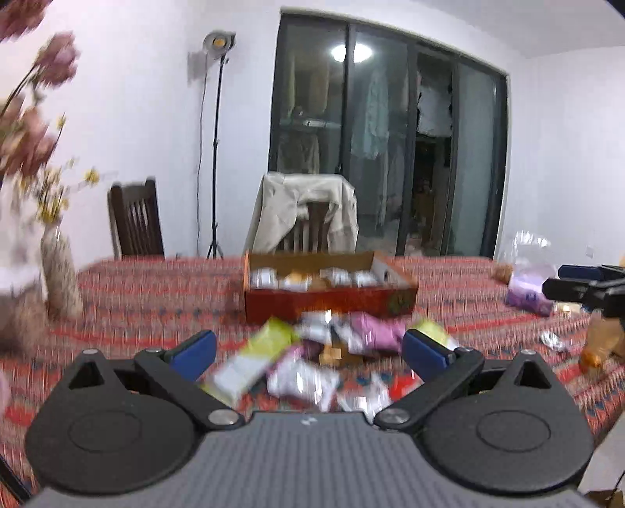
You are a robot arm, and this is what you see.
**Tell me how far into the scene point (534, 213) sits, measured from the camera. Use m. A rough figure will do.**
Roughly 2.3 m

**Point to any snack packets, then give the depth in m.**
(309, 364), 0.4 m

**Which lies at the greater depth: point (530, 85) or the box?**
Point (530, 85)

